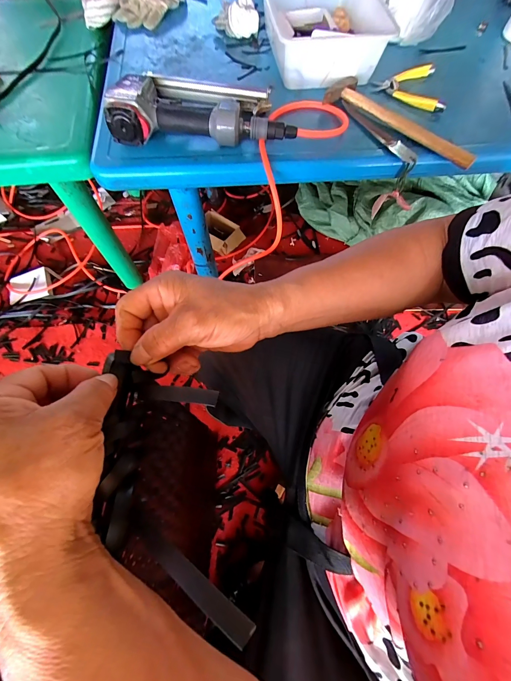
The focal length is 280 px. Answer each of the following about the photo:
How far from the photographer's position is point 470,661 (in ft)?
0.427

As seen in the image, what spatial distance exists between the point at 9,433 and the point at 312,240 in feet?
3.403

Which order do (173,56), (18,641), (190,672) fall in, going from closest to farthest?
(18,641)
(190,672)
(173,56)

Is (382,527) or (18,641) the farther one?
(382,527)

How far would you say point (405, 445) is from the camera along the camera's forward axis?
0.199m

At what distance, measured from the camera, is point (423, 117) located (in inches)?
20.07

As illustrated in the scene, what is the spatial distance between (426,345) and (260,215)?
1011 mm

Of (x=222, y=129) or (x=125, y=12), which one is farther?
(x=125, y=12)

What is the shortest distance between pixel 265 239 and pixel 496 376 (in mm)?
1008

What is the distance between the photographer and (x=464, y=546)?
148mm

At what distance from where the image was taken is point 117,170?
454mm

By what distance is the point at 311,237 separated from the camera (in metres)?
1.036

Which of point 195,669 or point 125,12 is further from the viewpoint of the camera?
point 125,12

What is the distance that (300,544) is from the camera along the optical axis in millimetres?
304

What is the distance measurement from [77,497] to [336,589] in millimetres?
272

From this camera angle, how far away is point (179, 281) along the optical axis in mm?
193

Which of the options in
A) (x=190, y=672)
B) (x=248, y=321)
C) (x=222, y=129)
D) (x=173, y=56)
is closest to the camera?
(x=190, y=672)

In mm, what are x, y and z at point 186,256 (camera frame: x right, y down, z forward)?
(-218, -264, 894)

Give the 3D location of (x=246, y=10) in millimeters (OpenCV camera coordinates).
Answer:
(-19, -671, 579)

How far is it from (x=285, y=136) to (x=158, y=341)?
1.440 ft

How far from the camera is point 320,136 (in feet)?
1.513

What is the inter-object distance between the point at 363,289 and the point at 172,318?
0.158 meters

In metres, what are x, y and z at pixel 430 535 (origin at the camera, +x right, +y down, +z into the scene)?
(0.101, 0.112, 0.164)
